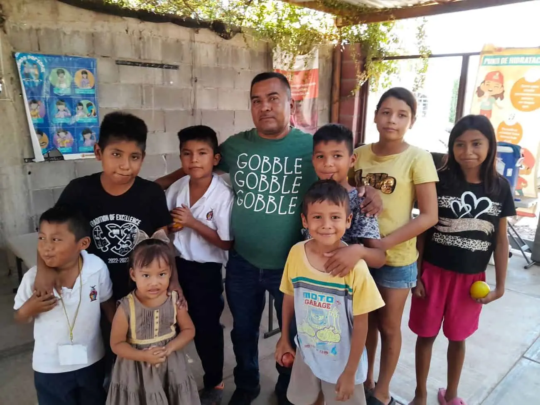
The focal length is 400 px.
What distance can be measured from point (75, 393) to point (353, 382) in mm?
1183

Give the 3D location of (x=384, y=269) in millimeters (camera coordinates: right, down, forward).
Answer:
(547, 321, 1905)

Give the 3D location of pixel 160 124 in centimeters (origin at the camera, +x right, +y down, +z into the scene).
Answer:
(-114, -81, 412)

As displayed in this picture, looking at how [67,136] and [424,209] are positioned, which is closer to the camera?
[424,209]

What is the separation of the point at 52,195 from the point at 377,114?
2.99 meters

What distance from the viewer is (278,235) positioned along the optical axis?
1.87 metres

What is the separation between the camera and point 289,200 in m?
1.87

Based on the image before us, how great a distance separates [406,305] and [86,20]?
3798 mm

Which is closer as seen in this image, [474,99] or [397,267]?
[397,267]

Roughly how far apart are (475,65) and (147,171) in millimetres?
4108

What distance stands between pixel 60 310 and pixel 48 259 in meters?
0.21

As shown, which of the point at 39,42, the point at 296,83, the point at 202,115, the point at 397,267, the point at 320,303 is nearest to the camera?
the point at 320,303

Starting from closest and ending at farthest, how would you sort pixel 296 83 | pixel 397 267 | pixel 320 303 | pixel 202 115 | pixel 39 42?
pixel 320 303
pixel 397 267
pixel 39 42
pixel 202 115
pixel 296 83

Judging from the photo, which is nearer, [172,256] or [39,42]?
[172,256]

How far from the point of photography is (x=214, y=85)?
178 inches

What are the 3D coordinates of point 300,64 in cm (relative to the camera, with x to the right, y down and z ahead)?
(41, -187, 539)

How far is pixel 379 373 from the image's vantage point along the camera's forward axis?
2098 millimetres

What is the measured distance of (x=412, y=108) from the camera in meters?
1.86

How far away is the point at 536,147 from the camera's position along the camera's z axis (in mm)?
4688

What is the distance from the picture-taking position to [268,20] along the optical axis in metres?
4.92

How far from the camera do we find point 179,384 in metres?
1.68

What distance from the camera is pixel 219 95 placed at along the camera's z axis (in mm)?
4566

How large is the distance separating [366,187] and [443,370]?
1607 mm
